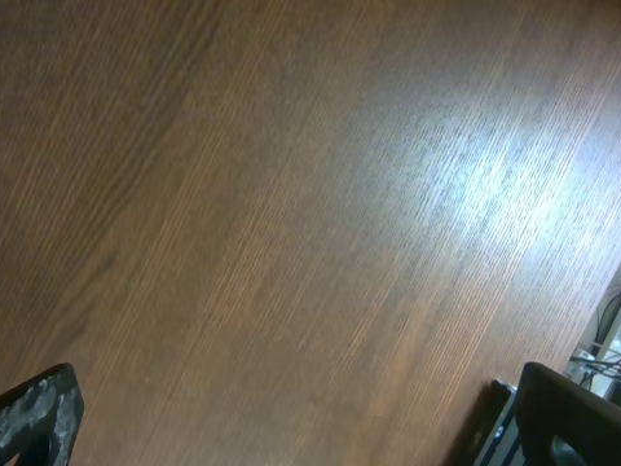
Which of point column 106, row 141 or point column 541, row 251 is the shorter distance from the camera?
point column 106, row 141
Is the separation between point column 440, row 232 and the camera under 20cm?
no
what is distance of point column 324, row 242 to the camera
I need it in centimeters.
about 30.5cm
How far is point column 541, row 251 away from point column 106, row 141? I need it in centimeters.
about 33.8cm
Camera distance of point column 234, row 396? I need it in centimeters.
about 31.0cm
Determine whether point column 423, row 73 is located at a distance greater than 70cm from the camera.
no
Point column 373, row 414 and point column 423, row 73: distance? I need it in centimeters.
about 26.5cm
